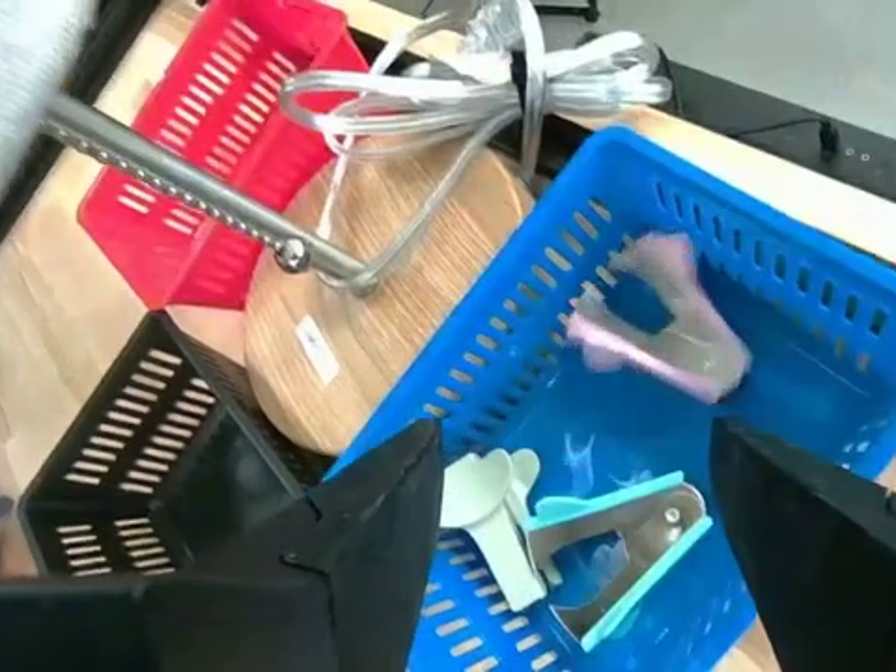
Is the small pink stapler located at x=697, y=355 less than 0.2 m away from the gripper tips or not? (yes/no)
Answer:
yes
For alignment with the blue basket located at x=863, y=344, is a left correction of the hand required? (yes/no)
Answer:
no
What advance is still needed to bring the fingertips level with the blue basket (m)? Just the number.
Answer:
0.051
